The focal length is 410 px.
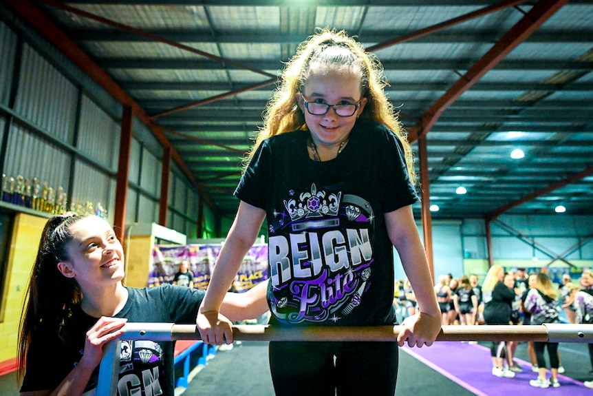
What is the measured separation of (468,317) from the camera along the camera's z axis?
7.89 m

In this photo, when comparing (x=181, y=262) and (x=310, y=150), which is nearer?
(x=310, y=150)

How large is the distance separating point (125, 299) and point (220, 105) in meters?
7.69

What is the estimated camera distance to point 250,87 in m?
7.15

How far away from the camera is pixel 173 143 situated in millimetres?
11227

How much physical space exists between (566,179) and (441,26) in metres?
10.1

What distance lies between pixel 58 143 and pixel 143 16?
2.31 meters

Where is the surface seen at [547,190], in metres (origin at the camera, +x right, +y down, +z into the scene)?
(8.64, -0.26, 14.02)

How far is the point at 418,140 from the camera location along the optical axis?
9.21 metres

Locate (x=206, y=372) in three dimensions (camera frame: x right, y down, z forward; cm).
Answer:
(-113, 220, 512)

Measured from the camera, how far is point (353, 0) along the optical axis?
5465mm

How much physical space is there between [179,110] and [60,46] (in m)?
2.61

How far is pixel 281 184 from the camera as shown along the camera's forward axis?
3.93ft

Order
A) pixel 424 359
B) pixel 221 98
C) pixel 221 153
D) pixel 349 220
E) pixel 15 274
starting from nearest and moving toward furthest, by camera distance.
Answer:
1. pixel 349 220
2. pixel 15 274
3. pixel 424 359
4. pixel 221 98
5. pixel 221 153

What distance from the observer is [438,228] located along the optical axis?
1800cm

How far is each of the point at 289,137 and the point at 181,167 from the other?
1184cm

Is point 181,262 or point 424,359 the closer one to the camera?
point 424,359

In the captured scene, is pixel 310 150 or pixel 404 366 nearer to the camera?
pixel 310 150

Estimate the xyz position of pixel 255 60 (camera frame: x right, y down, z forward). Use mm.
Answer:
(-713, -2397, 7086)

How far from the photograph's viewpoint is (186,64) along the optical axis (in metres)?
7.15

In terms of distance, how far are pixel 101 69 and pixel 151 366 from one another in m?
7.02

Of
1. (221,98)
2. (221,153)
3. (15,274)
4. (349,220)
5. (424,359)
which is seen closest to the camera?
(349,220)

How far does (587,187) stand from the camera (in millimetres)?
14273
